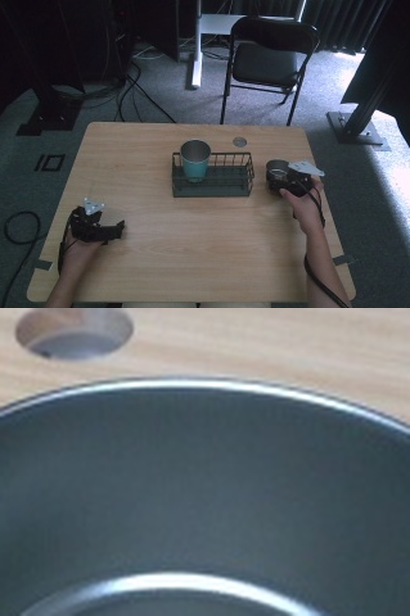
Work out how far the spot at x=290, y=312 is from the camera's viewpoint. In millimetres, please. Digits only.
312

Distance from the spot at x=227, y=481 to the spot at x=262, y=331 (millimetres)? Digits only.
182

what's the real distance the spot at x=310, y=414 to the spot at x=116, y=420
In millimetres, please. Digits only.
32

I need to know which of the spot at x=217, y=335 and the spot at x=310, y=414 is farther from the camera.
spot at x=217, y=335

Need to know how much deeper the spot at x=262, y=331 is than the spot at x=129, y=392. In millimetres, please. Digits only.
183

